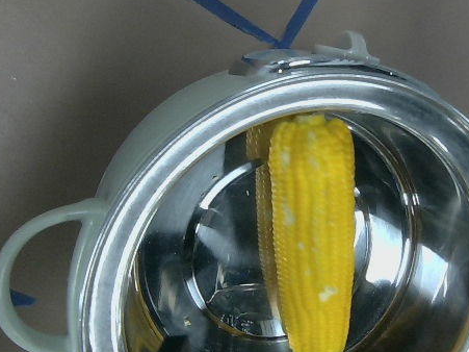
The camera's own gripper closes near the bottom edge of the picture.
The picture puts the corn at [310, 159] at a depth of 269 millimetres.
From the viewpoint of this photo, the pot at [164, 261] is 303 millimetres away.
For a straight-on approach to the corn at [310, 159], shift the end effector 4 millimetres left and 52 millimetres up.
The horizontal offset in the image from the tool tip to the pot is 95 millimetres left.
